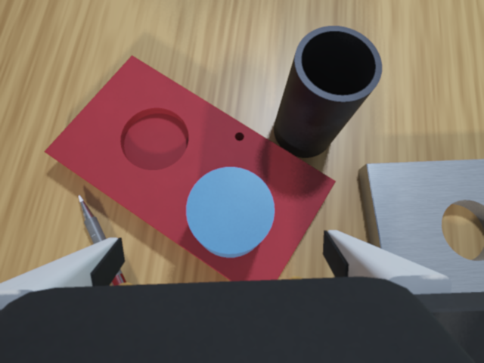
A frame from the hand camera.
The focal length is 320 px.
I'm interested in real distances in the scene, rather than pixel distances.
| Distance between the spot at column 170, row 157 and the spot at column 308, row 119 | 9 centimeters |
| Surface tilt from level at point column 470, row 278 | 0° |
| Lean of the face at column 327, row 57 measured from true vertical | 0° |
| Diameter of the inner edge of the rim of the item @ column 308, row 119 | 3 centimeters |
